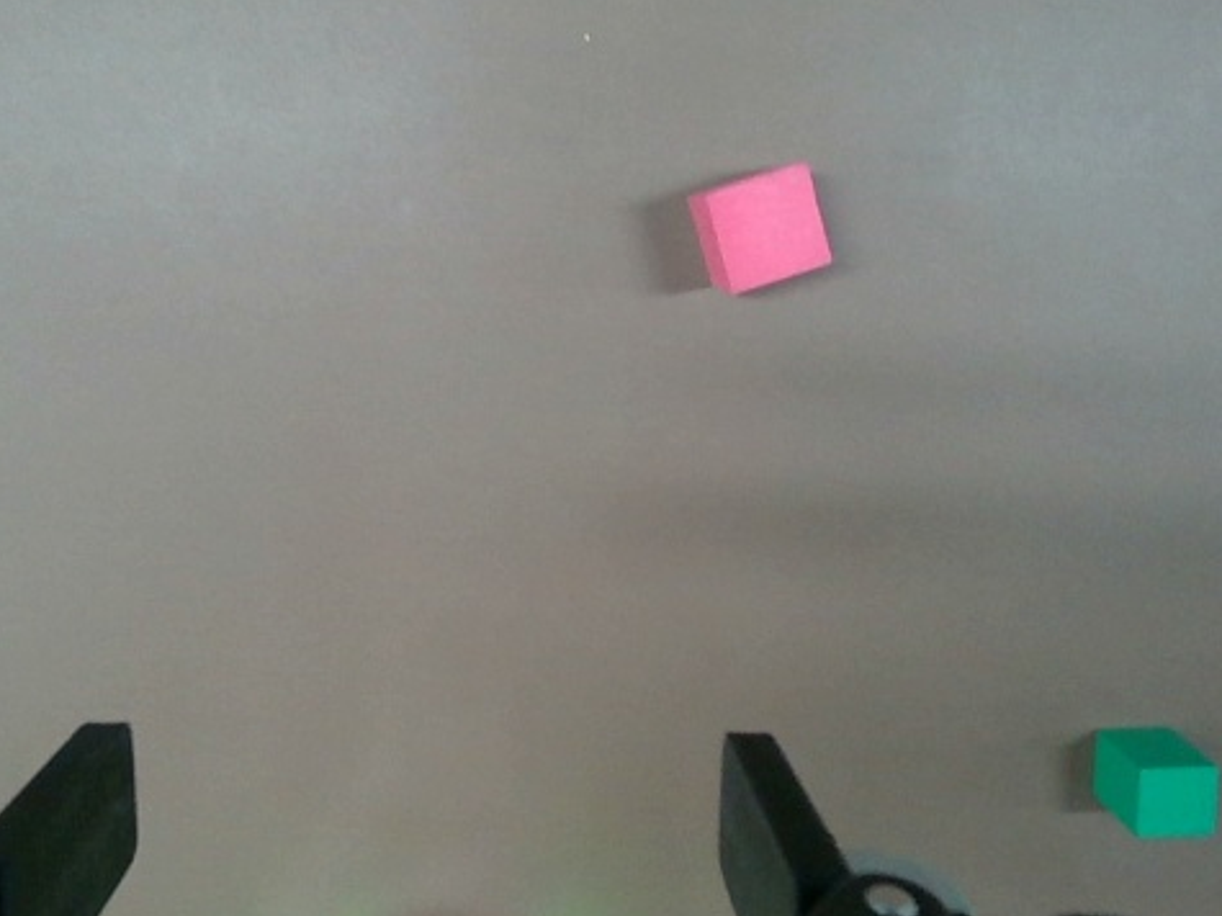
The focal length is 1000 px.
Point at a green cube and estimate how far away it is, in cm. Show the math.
Location: (1156, 780)
Edge pixels: (1156, 729), (1156, 837)
Span in pixels = 837 - 729 = 108 px
Real span: about 7.0 cm
Distance = focal length * real span / span in pixels = 1000 * 7.0 / 108 = 64.8 cm
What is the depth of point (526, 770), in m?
0.705
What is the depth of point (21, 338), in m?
0.655
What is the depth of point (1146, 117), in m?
0.601
